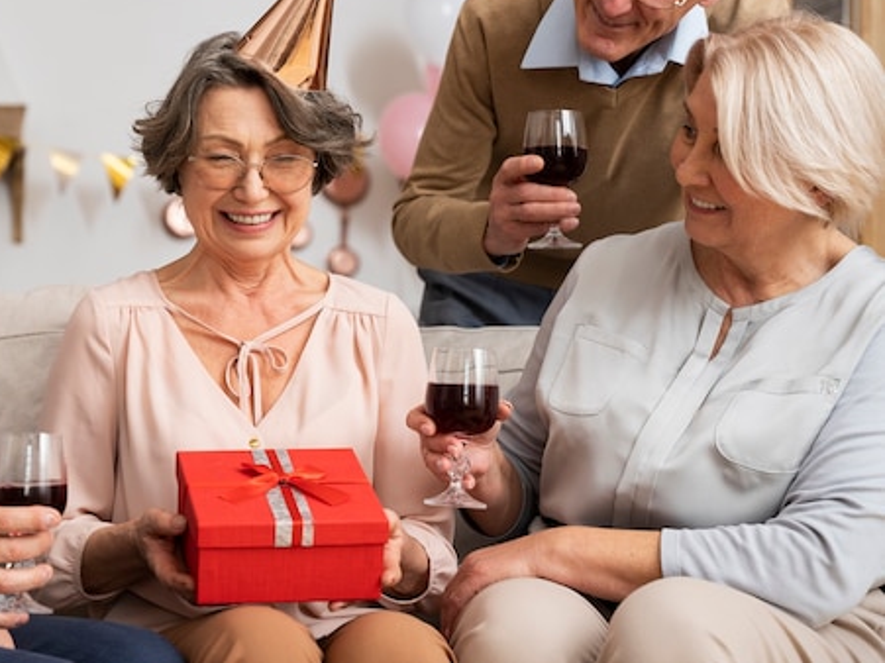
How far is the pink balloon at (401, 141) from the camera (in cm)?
580.7
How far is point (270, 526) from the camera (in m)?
1.795
